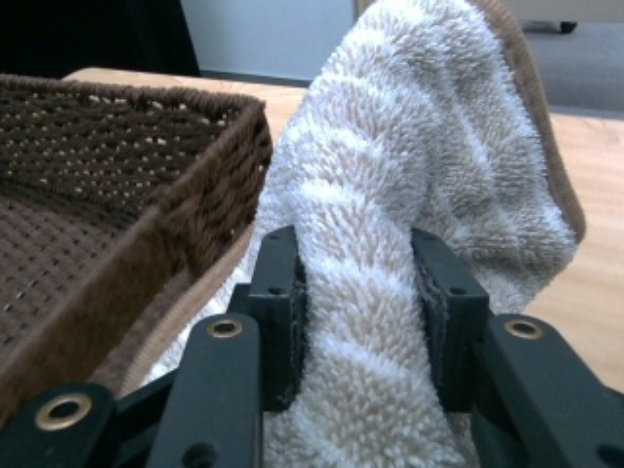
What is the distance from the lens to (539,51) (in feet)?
5.561

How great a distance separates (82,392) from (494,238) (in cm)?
10.4

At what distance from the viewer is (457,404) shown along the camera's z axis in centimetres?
7.9

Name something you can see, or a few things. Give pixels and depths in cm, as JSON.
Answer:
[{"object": "towel", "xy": [406, 186], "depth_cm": 9.7}]

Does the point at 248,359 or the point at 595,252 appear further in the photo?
the point at 595,252

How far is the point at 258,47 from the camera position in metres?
1.710

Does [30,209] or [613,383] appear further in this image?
[30,209]

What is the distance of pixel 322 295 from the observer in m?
0.085

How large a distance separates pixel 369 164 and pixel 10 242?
0.359m

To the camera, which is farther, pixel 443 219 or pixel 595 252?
pixel 595 252

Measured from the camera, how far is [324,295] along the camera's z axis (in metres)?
0.085

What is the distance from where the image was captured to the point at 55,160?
358 millimetres

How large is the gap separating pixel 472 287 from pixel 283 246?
4.0 centimetres

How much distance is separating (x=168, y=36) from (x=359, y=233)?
1.588 m

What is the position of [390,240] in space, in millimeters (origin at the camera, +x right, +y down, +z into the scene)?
(17, 1, 90)

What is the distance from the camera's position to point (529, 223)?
0.116m

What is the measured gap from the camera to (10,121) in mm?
351

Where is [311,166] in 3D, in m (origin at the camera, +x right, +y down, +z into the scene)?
(0.000, -0.016, 0.098)
